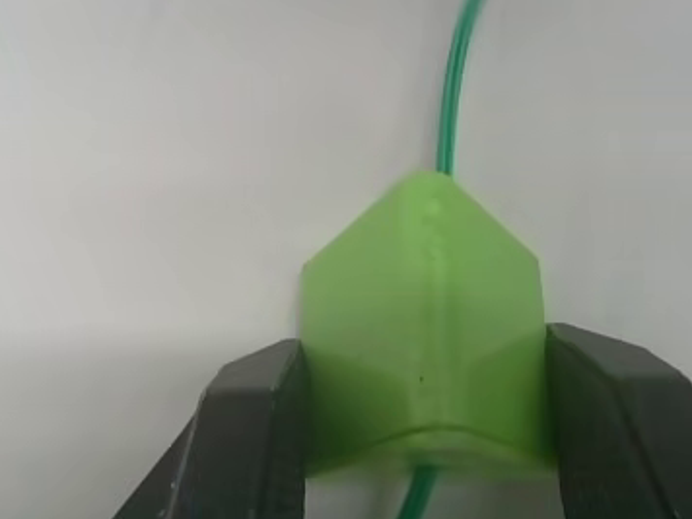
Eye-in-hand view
Hey, how wide's the light green block at pixel (x=426, y=333)?
roughly 3.0 centimetres
Tell me the distance from the viewpoint to the light green block at pixel (x=426, y=333).
I'd estimate 8.5 centimetres.
